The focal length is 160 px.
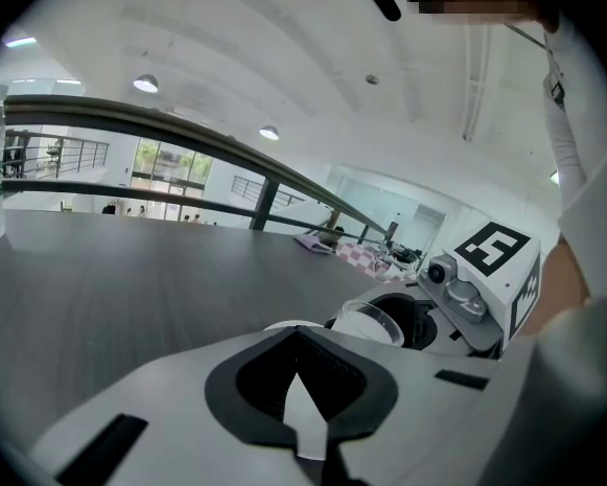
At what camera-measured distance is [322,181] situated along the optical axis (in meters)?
4.394

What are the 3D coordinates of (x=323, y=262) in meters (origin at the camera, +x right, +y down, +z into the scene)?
(0.068, 0.068, 0.534)

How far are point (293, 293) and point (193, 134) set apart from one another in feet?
1.723

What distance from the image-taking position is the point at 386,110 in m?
2.774

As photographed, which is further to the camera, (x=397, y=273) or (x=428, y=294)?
(x=397, y=273)

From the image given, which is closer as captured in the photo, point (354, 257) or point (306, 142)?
point (354, 257)

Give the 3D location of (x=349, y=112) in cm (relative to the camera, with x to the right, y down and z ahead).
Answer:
(122.3, -340.7, 337.8)

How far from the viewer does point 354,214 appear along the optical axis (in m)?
1.352

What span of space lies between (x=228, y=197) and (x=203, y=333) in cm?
804.5

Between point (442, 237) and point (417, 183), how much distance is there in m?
1.965

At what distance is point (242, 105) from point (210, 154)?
569.9 centimetres

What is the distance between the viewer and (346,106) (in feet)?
10.484

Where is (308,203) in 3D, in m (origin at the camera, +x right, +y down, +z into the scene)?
(0.113, -0.848, 3.309)

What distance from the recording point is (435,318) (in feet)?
0.347

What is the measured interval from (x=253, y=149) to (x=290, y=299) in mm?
545

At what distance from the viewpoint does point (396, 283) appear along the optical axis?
0.543 ft

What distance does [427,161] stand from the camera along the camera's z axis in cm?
253.0

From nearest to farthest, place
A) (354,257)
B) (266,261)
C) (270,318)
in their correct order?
(270,318) → (266,261) → (354,257)

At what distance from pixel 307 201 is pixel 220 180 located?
5349 millimetres

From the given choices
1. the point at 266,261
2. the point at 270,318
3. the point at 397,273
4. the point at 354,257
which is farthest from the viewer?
the point at 354,257

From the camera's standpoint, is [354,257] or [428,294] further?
[354,257]

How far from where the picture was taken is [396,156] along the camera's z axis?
2919mm

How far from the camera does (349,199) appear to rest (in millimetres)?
5265
